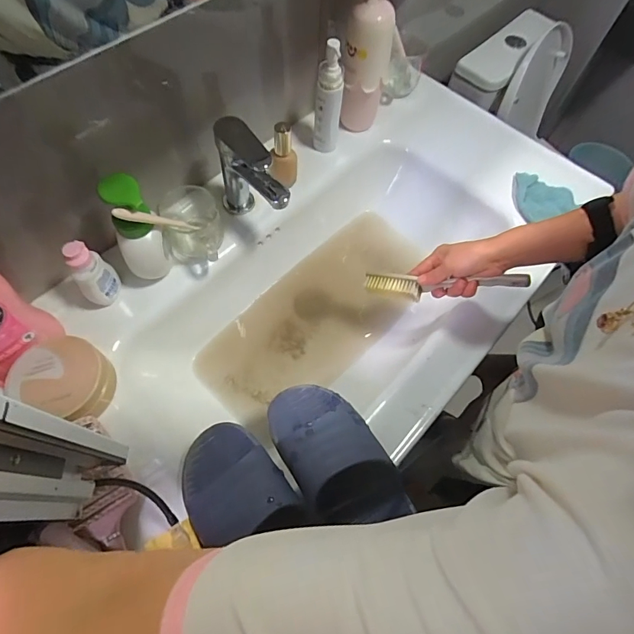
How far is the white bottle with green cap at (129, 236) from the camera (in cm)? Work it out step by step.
Edge pixels: (114, 173), (155, 280)
Actual size across the line of sight: about 15.0 cm
Size in the image = sqrt((155 - 114)^2 + (280 - 173)^2) = 115 px
Focal length: about 400 px
Distance from the camera = focal length * actual size / size in the image = 400 * 15.0 / 115 = 52.2 cm
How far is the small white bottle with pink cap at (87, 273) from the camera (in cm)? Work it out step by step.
Edge pixels: (66, 243), (113, 302)
Actual size across the line of sight: about 10.0 cm
Size in the image = sqrt((113 - 66)^2 + (302 - 243)^2) = 75 px
Distance from the camera = focal length * actual size / size in the image = 400 * 10.0 / 75 = 53.3 cm
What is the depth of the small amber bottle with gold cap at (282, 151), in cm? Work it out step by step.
Edge pixels: (285, 122), (285, 187)
Actual size across the line of sight: about 10.3 cm
Size in the image = 187 - 122 = 65 px
Distance from the camera = focal length * actual size / size in the image = 400 * 10.3 / 65 = 63.4 cm
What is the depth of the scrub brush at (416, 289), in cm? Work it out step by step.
Edge pixels: (364, 285), (530, 285)
Actual size across the line of sight: about 23.4 cm
Size in the image = 530 - 364 = 166 px
Distance from the camera = focal length * actual size / size in the image = 400 * 23.4 / 166 = 56.4 cm
